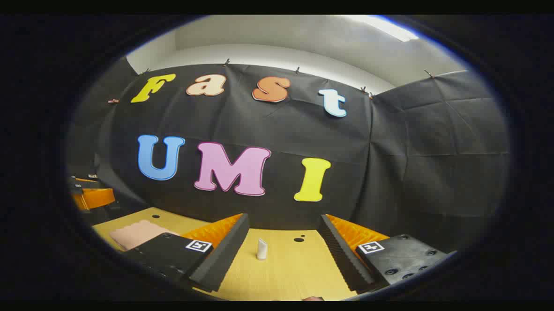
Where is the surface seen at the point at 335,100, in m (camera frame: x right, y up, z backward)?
(0.418, 0.464, -0.960)

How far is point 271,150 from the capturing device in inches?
32.32

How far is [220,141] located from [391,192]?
1041 mm

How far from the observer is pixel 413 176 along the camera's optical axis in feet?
1.832

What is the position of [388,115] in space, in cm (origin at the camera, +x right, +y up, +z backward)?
(83.8, 36.3, -86.4)

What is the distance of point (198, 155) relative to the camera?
2.488 ft

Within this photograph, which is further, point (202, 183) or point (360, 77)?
point (360, 77)

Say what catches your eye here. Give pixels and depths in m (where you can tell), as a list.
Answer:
- small white tube (262, 249): 0.512 m
- suitcase (137, 233)

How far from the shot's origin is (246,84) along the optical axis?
0.894 metres

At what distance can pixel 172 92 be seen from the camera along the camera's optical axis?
0.743m

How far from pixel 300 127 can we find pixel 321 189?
0.440 metres

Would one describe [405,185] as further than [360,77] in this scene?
No

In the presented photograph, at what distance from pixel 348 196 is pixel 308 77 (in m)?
1.026

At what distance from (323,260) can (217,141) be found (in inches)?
35.41

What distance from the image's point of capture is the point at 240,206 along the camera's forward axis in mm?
763

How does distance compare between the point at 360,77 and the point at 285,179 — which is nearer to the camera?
the point at 285,179

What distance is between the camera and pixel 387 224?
58.9 centimetres

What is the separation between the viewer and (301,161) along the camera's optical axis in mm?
835
